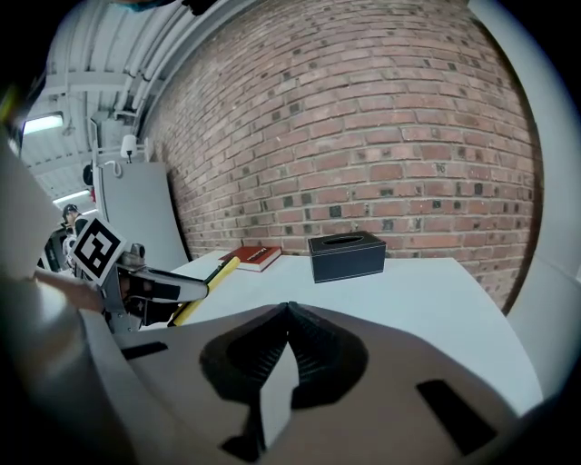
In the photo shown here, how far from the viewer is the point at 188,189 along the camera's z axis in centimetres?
79.6

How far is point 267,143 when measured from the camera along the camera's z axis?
1.595ft

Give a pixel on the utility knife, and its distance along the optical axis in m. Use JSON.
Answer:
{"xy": [219, 277], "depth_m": 0.195}

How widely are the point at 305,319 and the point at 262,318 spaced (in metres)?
0.03

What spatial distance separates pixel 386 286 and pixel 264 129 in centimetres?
67.4

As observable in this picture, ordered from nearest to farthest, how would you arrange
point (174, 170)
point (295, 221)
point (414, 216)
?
point (414, 216) < point (295, 221) < point (174, 170)

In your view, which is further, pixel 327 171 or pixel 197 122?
pixel 197 122

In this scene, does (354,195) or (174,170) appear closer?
(354,195)

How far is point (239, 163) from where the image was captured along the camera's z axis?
1.857ft

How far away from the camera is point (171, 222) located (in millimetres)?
842

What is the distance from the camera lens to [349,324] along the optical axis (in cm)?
7.1

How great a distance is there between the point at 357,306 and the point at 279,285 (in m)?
0.22

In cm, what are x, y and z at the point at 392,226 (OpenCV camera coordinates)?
(33.4, -2.4, 39.3)

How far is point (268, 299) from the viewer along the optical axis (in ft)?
1.10

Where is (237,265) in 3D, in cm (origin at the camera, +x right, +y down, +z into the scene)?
(-8.9, 5.2, 21.3)

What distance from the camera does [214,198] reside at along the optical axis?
2.295 feet

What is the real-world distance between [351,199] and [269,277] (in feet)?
1.24

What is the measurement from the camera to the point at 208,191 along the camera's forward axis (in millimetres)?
707
